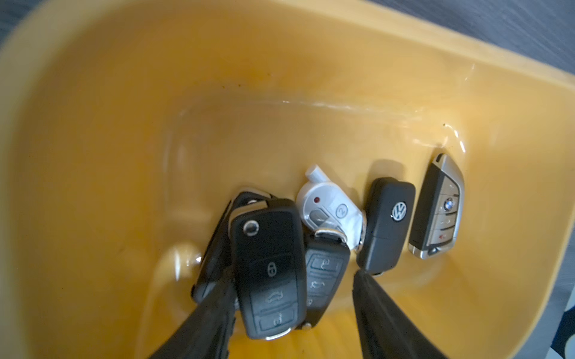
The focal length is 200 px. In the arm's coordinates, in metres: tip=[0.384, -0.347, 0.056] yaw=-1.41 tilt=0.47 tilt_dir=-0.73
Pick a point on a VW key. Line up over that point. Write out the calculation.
VW key: pixel (388, 223)
Going straight down, the gripper lands at: (292, 287)
Offset right in the image ≈ 0.071 m
Offset up in the image ≈ 0.014 m
Image right, in the arm's axes = (cos(yaw), sin(yaw)) = (cos(-1.41), sin(-1.41)) = (0.160, -0.987)
Image up, in the arm's axes = (-sin(yaw), cos(yaw)) = (0.987, 0.160)
Move = offset right · image right + offset up · image up = 0.071 · (0.160, -0.987) + 0.014 · (0.987, 0.160) = (0.025, -0.068) m
Target = tip + move = (0.384, -0.347) + (0.025, -0.068) = (0.409, -0.415) m
Distance to move = √(0.025² + (-0.068)²) = 0.072 m
Already lined up (within 0.02 m)? 0.072 ≥ 0.02, so no
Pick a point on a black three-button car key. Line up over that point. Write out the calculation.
Black three-button car key: pixel (270, 267)
Going straight down, the gripper lands at: (292, 287)
Offset right in the image ≈ -0.011 m
Offset up in the image ≈ 0.013 m
Image right, in the arm's axes = (cos(yaw), sin(yaw)) = (cos(-1.41), sin(-1.41)) = (0.160, -0.987)
Image up, in the arm's axes = (-sin(yaw), cos(yaw)) = (0.987, 0.160)
Move = offset right · image right + offset up · image up = -0.011 · (0.160, -0.987) + 0.013 · (0.987, 0.160) = (0.011, 0.013) m
Target = tip + move = (0.384, -0.347) + (0.011, 0.013) = (0.395, -0.334) m
Distance to move = √(0.011² + 0.013²) = 0.017 m
Already lined up (within 0.02 m)? 0.017 < 0.02, so yes
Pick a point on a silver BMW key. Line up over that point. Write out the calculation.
Silver BMW key: pixel (439, 211)
Going straight down, the gripper lands at: (292, 287)
Offset right in the image ≈ 0.123 m
Offset up in the image ≈ 0.014 m
Image right, in the arm's axes = (cos(yaw), sin(yaw)) = (cos(-1.41), sin(-1.41)) = (0.160, -0.987)
Image up, in the arm's axes = (-sin(yaw), cos(yaw)) = (0.987, 0.160)
Move = offset right · image right + offset up · image up = 0.123 · (0.160, -0.987) + 0.014 · (0.987, 0.160) = (0.033, -0.119) m
Target = tip + move = (0.384, -0.347) + (0.033, -0.119) = (0.417, -0.466) m
Distance to move = √(0.033² + (-0.119)²) = 0.123 m
Already lined up (within 0.02 m)? 0.123 ≥ 0.02, so no
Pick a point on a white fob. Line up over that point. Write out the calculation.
White fob: pixel (326, 208)
Going straight down, the gripper lands at: (292, 287)
Offset right in the image ≈ 0.027 m
Offset up in the image ≈ 0.028 m
Image right, in the arm's axes = (cos(yaw), sin(yaw)) = (cos(-1.41), sin(-1.41)) = (0.160, -0.987)
Image up, in the arm's axes = (-sin(yaw), cos(yaw)) = (0.987, 0.160)
Move = offset right · image right + offset up · image up = 0.027 · (0.160, -0.987) + 0.028 · (0.987, 0.160) = (0.032, -0.022) m
Target = tip + move = (0.384, -0.347) + (0.032, -0.022) = (0.416, -0.369) m
Distance to move = √(0.032² + (-0.022)²) = 0.039 m
Already lined up (within 0.02 m)? 0.039 ≥ 0.02, so no
